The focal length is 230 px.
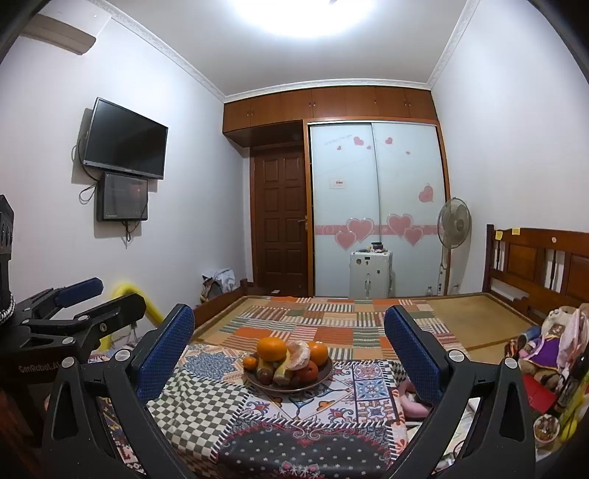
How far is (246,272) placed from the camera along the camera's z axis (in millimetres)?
3224

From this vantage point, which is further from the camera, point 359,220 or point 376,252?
point 359,220

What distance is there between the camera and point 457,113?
4.616 ft

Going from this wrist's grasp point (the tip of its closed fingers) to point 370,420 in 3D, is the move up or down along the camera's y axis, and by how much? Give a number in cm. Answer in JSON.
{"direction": "down", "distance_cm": 25.8}

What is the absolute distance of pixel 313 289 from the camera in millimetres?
2381

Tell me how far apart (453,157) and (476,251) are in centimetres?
99.0

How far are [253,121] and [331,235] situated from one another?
161.0cm

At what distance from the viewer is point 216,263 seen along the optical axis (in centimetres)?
243.8

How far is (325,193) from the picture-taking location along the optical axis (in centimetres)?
231.5

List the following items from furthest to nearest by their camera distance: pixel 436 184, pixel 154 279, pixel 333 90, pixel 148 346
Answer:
pixel 333 90
pixel 436 184
pixel 154 279
pixel 148 346

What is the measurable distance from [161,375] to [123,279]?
1.53 m

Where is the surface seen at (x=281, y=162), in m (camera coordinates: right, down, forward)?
(-0.088, -1.131, 2.998)

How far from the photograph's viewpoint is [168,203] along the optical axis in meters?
1.68

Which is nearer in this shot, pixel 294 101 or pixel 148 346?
pixel 148 346

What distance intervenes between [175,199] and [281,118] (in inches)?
58.02

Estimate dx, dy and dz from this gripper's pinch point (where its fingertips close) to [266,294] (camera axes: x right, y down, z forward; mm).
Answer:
(-279, 626, 2871)

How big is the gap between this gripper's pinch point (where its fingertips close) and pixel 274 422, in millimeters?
309

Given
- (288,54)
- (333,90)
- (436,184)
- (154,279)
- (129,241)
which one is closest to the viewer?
(129,241)

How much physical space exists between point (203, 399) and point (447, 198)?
8.398ft

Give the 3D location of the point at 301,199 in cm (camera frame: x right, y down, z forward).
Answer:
(18.1, -59.2, 295.5)

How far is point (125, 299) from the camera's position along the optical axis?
11.7 cm

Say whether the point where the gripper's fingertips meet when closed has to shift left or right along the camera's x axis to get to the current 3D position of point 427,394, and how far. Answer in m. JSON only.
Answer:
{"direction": "right", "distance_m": 0.056}

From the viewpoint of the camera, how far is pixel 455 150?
166.4 centimetres

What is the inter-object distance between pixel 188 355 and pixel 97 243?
1.06m

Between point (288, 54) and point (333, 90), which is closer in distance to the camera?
point (288, 54)

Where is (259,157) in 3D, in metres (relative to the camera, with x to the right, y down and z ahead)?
(-0.402, -1.249, 3.078)

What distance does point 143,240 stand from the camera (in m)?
1.41
